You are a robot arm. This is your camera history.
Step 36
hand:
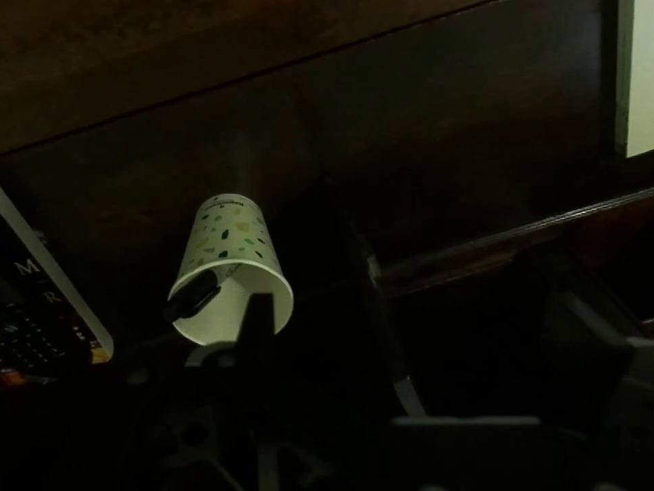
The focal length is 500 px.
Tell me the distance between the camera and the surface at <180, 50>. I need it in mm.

350 mm

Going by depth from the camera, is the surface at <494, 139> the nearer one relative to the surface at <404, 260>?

yes

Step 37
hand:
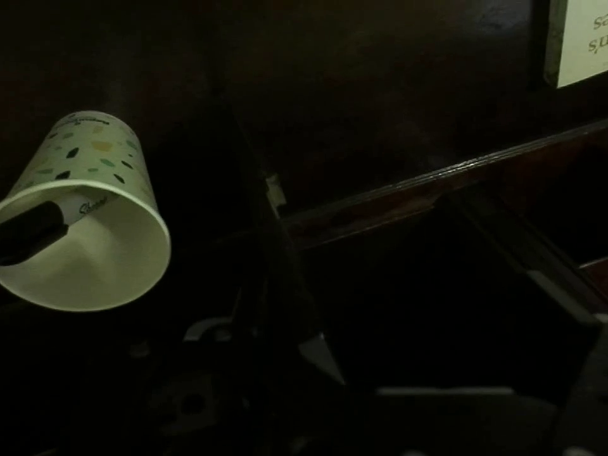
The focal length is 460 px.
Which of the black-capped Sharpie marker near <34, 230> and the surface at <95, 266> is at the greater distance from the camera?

the surface at <95, 266>

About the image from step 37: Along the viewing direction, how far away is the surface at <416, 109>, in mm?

371 mm

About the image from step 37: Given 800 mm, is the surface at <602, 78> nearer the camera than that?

yes

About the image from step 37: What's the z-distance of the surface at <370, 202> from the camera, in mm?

412 mm

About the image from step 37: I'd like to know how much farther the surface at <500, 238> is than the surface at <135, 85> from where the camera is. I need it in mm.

69 mm

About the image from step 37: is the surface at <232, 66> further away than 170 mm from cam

yes

